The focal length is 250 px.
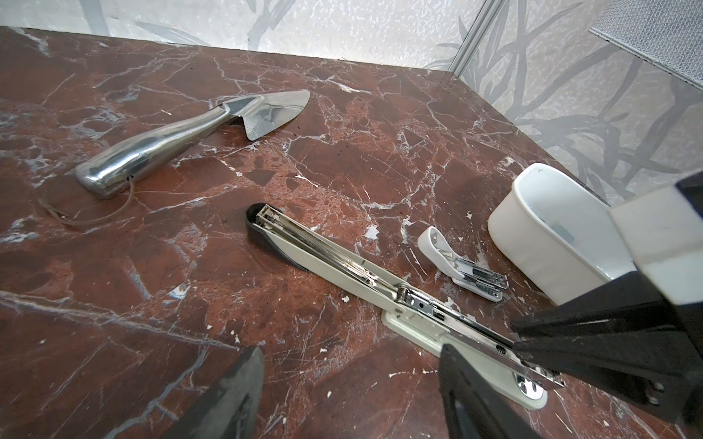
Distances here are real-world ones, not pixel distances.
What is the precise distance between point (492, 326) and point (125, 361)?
29.0 cm

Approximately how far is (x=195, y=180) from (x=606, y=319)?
0.325 metres

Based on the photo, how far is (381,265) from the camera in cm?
24.3

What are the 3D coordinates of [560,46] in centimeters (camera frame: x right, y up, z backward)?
(49.0, 37.6, -57.6)

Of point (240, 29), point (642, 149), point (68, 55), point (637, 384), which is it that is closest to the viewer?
point (637, 384)

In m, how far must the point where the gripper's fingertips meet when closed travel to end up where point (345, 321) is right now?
0.109

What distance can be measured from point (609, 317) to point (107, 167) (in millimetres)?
348

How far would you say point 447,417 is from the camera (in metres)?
0.085

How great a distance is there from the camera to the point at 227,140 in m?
0.276

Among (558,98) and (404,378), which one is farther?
(558,98)

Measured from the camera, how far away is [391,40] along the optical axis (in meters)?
0.588

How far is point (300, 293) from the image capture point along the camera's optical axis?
0.661 ft

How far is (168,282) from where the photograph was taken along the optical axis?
17.6 centimetres

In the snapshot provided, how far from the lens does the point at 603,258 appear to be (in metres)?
0.345

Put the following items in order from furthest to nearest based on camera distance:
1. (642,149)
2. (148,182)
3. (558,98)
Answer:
(558,98), (642,149), (148,182)

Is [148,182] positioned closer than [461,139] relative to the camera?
Yes

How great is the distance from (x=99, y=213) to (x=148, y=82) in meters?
0.185

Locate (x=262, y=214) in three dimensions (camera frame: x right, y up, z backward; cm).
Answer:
(-7.2, 0.3, -20.1)

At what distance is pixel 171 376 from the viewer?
148mm

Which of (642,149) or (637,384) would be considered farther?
(642,149)

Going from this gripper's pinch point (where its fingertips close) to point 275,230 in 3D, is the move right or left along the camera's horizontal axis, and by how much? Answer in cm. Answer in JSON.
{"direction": "left", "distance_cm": 6.0}

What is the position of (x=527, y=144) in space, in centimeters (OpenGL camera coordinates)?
(40.7, 15.9, -56.7)

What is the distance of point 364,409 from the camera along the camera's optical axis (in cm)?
16.9

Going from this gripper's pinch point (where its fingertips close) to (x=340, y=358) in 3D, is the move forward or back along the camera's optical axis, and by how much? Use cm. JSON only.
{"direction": "forward", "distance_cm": 8.8}

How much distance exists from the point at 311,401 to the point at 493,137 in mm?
567

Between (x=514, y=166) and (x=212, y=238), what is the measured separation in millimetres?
521

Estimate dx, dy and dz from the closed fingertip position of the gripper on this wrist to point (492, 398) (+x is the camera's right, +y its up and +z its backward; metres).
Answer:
(0.039, 0.006, 0.028)
